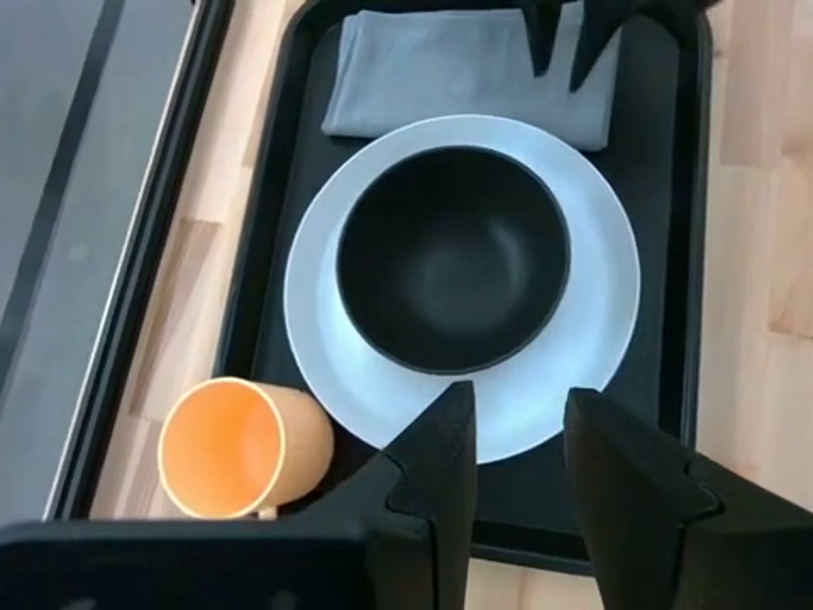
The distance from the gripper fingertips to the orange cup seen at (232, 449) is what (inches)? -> I estimate 13.2 in.
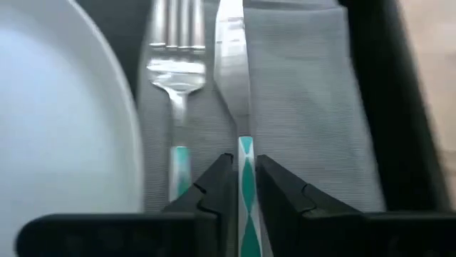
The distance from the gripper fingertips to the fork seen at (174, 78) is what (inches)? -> I estimate 2.3 in.
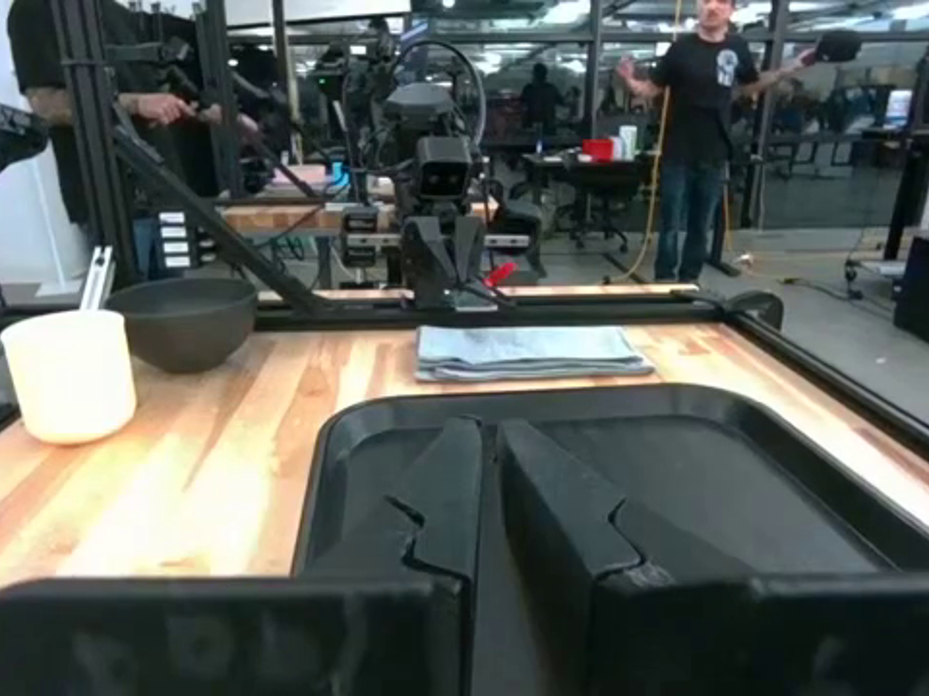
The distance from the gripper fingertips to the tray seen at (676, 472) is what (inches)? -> I estimate 15.2 in.
